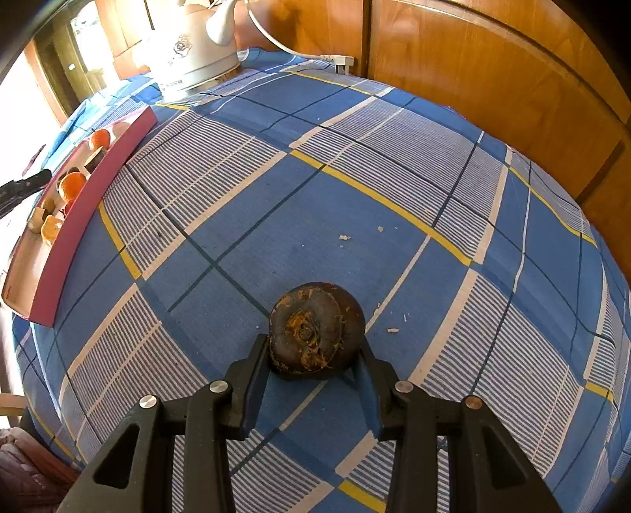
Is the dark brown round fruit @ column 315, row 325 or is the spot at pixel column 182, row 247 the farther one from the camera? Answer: spot at pixel column 182, row 247
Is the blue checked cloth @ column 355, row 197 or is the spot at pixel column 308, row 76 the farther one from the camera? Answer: spot at pixel column 308, row 76
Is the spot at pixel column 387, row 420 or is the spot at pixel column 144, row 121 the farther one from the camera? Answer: spot at pixel column 144, row 121
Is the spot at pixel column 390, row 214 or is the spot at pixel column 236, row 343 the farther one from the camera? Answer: spot at pixel column 390, row 214
